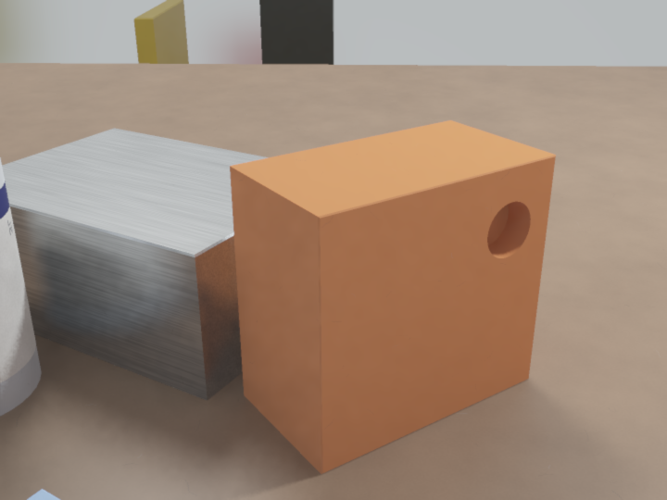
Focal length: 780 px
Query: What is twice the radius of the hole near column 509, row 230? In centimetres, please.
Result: 2.4
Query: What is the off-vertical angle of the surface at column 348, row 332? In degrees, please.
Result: 0
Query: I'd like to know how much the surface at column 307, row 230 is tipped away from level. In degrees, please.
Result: 90
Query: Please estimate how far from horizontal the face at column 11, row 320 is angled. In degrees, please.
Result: 90
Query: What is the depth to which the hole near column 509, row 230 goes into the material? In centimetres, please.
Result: 1.2
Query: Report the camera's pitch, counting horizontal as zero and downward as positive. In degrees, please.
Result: 25
